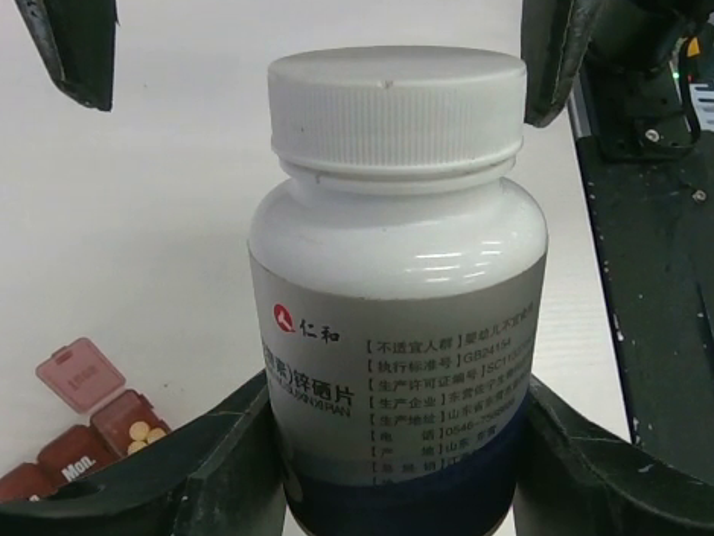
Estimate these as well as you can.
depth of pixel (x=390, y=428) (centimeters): 9.0
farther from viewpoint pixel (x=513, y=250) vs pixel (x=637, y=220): pixel (x=637, y=220)
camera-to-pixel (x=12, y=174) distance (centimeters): 38.8
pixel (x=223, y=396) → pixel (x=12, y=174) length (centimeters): 19.9
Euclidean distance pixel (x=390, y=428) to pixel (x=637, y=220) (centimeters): 36.6
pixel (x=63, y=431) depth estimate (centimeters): 32.3
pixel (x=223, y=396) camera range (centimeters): 33.6
